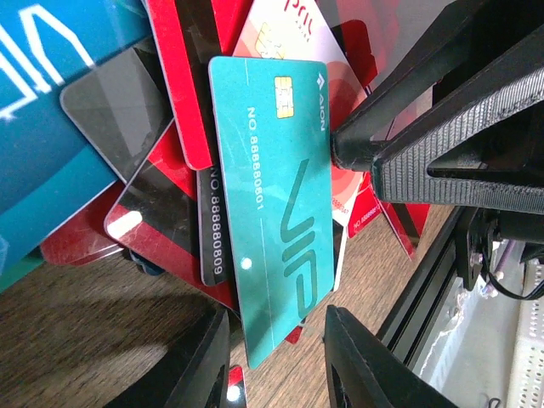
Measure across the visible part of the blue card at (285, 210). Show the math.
Real size ≈ 8.4 cm
Edges: (266, 59), (300, 320)
Size in the image = √((300 − 266)² + (320 − 59)²) = 263 px
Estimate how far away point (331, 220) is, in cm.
12.7
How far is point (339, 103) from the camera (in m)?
0.123
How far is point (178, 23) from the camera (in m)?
0.069
